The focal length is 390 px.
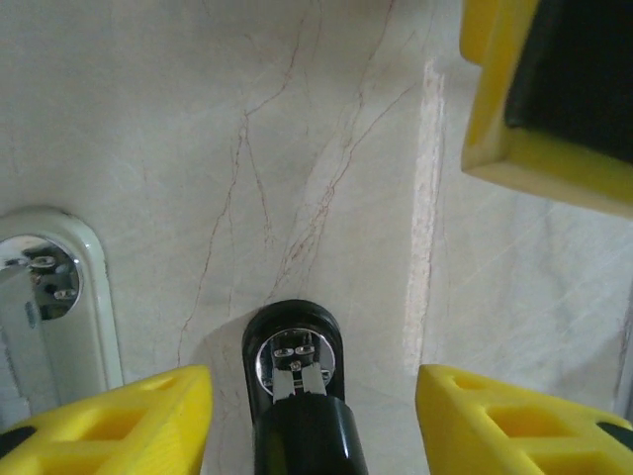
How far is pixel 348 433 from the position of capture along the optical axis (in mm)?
112

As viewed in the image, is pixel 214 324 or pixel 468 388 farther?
pixel 214 324

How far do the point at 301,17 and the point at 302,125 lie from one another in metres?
0.033

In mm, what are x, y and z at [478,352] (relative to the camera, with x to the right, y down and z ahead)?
(68, 47, 158)

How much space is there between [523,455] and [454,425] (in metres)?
0.017

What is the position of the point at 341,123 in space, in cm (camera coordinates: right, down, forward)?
(1.0, -3.9, 13.0)

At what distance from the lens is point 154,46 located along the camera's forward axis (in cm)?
11.8

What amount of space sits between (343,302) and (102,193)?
3.57 inches

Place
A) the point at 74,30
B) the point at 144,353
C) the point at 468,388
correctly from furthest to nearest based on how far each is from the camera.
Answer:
the point at 144,353
the point at 74,30
the point at 468,388

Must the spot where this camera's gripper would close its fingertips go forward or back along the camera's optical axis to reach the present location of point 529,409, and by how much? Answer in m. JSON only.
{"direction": "back", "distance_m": 0.023}

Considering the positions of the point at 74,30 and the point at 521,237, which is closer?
the point at 74,30

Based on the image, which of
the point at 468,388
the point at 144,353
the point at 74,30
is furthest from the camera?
the point at 144,353

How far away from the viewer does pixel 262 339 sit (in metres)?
0.134

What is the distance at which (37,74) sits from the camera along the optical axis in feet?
0.378

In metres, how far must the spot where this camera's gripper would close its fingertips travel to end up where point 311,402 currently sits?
0.029

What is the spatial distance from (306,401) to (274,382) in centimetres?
1.8

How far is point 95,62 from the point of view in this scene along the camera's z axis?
0.382ft

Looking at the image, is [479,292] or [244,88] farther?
[479,292]

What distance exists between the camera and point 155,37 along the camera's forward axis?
0.385ft

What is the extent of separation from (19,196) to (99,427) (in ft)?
0.291

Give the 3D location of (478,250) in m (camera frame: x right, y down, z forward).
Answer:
(0.064, 0.005, 0.148)

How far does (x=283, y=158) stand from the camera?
0.428ft

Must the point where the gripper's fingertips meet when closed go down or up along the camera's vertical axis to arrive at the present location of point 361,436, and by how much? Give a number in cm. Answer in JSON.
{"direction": "down", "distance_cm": 4.7}

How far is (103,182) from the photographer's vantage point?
4.90 inches

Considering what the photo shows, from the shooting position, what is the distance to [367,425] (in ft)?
0.520

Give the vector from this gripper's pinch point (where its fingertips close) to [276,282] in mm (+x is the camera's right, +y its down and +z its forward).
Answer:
(-13, -20, 47)

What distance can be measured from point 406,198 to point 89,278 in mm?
111
